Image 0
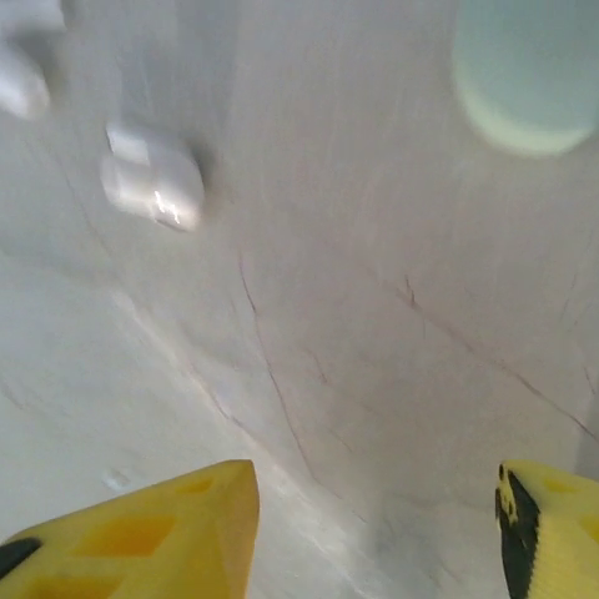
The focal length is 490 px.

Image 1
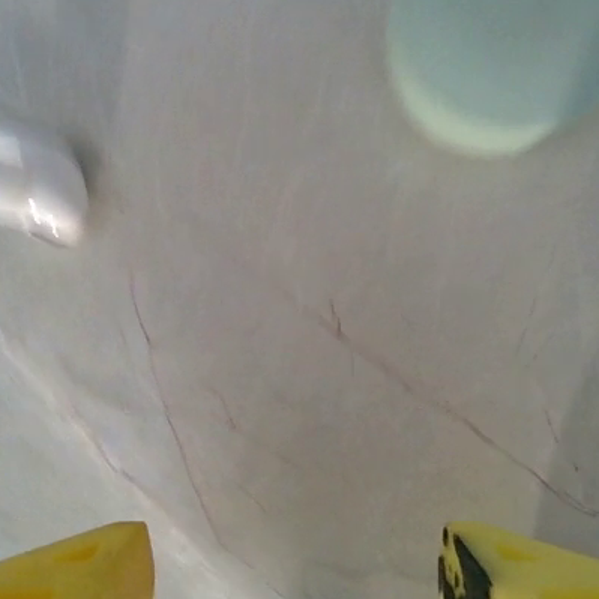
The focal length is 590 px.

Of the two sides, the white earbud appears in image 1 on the left.
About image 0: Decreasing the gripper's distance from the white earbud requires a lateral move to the left.
